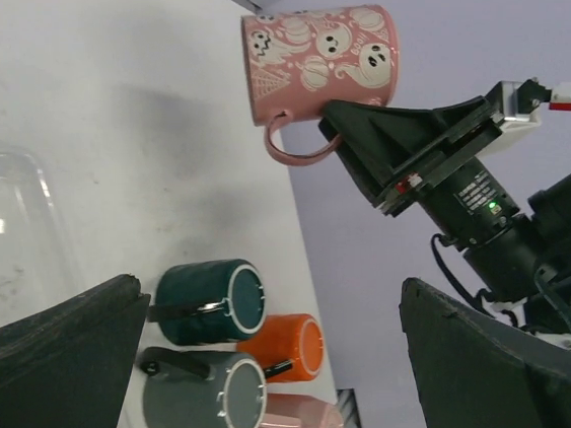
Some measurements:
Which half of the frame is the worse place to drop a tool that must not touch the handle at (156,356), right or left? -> left
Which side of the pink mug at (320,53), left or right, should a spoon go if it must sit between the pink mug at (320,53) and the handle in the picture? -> left
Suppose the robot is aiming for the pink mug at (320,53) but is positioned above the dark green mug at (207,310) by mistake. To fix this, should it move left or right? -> right
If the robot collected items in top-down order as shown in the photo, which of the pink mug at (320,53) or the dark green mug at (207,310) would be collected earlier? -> the pink mug
